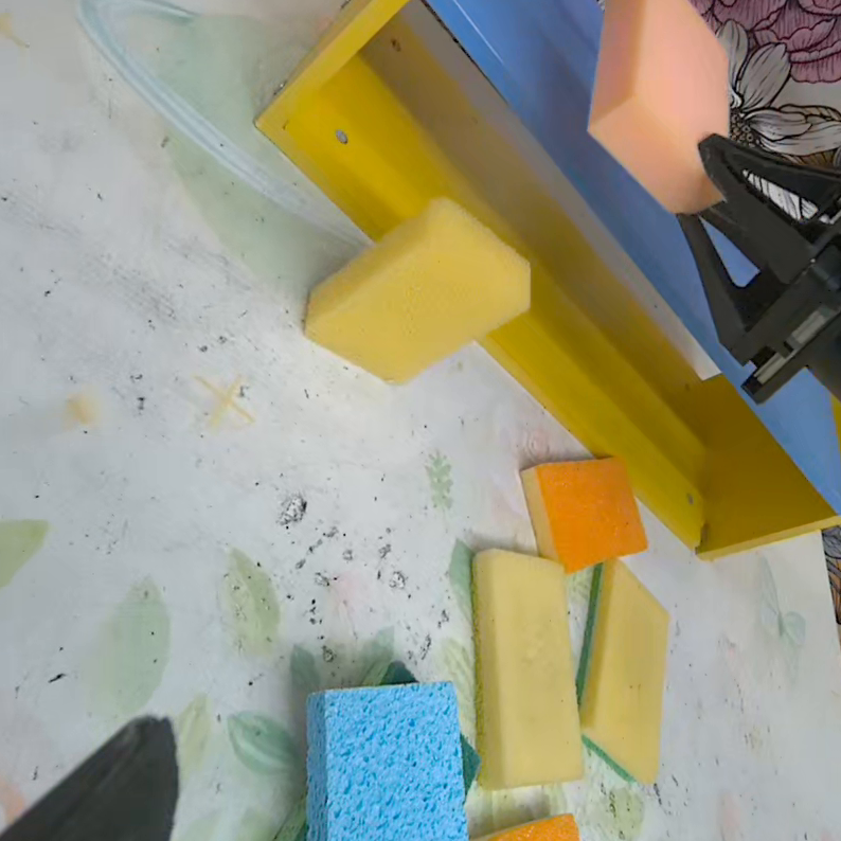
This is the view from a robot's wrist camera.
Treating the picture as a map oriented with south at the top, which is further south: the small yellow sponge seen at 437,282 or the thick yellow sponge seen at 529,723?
the small yellow sponge

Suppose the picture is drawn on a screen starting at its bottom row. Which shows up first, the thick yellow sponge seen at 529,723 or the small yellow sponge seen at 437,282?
the thick yellow sponge

